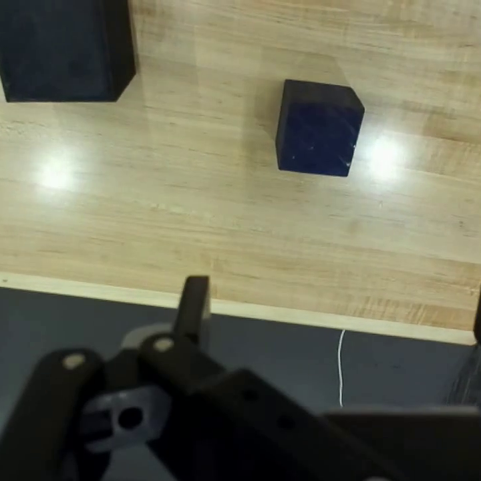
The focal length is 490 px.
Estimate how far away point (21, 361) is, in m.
1.802
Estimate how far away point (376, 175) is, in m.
0.398
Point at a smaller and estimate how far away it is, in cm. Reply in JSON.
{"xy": [321, 115], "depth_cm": 31.5}
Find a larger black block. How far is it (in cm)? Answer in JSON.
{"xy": [59, 39], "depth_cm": 27.6}
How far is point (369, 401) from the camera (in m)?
1.961
